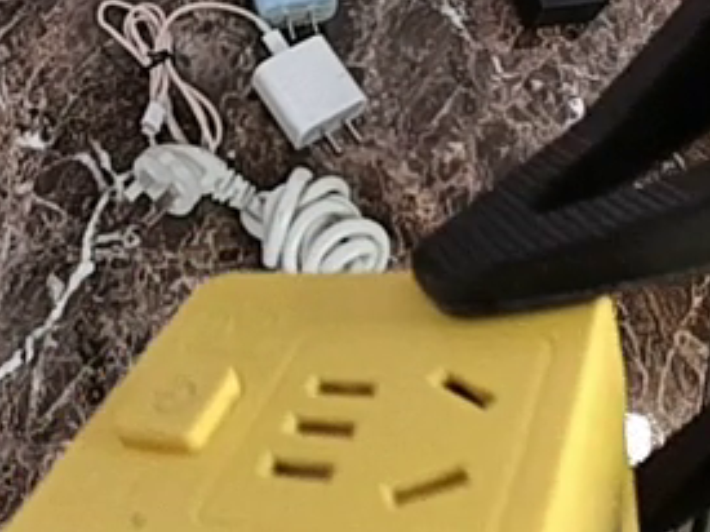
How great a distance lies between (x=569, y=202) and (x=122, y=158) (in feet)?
1.141

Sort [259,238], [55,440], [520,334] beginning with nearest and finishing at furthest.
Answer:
[520,334] < [55,440] < [259,238]

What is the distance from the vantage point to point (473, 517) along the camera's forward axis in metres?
0.077

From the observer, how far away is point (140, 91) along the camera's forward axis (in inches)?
17.15

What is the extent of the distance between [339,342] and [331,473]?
1.9 centimetres

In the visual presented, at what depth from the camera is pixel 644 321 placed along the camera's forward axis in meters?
0.467

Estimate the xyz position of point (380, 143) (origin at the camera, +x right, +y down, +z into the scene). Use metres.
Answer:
(0.014, -0.064, 0.459)

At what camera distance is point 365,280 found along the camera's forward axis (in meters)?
0.111

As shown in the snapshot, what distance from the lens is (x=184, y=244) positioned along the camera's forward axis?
42.0 centimetres

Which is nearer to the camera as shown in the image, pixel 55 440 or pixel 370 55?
pixel 55 440

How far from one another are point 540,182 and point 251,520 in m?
0.054

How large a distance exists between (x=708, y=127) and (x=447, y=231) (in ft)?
0.159

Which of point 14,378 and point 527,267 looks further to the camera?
point 14,378

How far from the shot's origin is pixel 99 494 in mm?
91

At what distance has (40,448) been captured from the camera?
37.8cm

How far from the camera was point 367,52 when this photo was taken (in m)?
0.472

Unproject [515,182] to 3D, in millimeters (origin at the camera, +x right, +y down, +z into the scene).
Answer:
(20, -10, 109)

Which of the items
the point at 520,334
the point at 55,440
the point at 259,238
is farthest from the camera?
the point at 259,238

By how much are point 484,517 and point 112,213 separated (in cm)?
36.5

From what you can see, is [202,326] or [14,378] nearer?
[202,326]

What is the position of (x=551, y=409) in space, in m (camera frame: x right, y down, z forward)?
(0.019, 0.014, 0.086)

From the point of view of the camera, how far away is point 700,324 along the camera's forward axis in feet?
1.561
